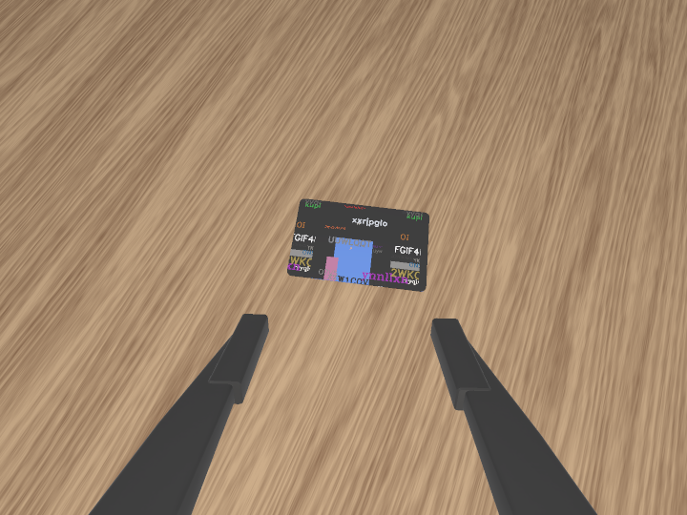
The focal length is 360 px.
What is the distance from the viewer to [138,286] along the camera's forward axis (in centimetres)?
21.9

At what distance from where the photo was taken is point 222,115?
0.264 metres

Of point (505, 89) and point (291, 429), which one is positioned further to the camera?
point (505, 89)

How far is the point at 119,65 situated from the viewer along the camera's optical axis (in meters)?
0.280

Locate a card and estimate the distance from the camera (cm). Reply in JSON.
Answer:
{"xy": [360, 245], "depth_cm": 22.9}

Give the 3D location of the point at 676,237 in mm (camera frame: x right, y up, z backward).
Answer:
(216, 13, -235)

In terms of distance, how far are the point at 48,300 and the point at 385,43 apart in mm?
298

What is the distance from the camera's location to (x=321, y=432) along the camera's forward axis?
0.632 feet

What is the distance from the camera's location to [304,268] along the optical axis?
0.733 feet

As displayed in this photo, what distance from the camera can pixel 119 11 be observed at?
0.300 metres

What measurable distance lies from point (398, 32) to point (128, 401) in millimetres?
324

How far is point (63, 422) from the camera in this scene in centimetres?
19.3

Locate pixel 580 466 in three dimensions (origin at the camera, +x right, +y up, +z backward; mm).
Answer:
(124, -109, -189)

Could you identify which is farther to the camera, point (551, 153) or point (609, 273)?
point (551, 153)

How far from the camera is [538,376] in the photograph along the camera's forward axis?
204 mm

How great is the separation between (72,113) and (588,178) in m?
0.370

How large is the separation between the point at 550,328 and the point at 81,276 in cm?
28.4

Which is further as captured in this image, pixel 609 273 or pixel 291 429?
pixel 609 273
